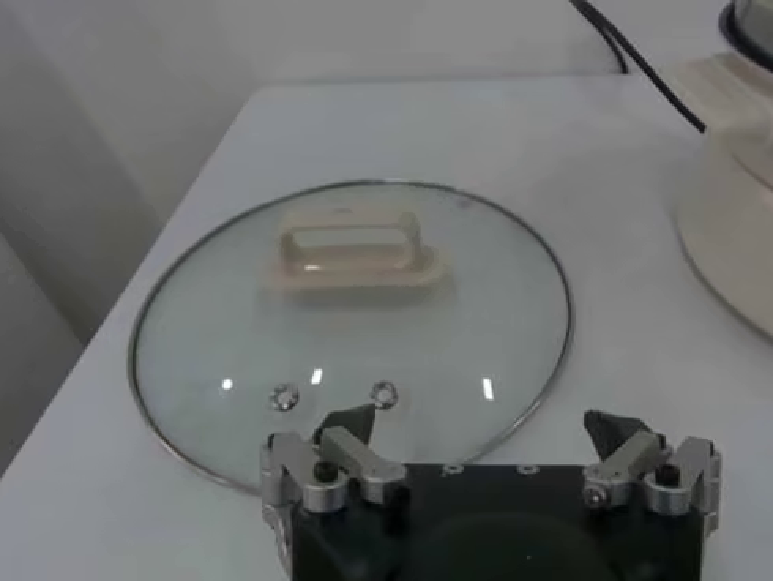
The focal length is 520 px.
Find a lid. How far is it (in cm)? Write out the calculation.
Location: (376, 291)
Opposite edges: (130, 359), (570, 300)
Span in pixels = sqrt((570 - 130)^2 + (359 - 300)^2) = 444 px
Physical span: about 26.6 cm
Depth = focal length * physical span / span in pixels = 520 * 26.6 / 444 = 31.2 cm
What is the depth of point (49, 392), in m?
0.585
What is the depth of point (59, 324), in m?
0.602
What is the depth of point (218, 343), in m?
0.308
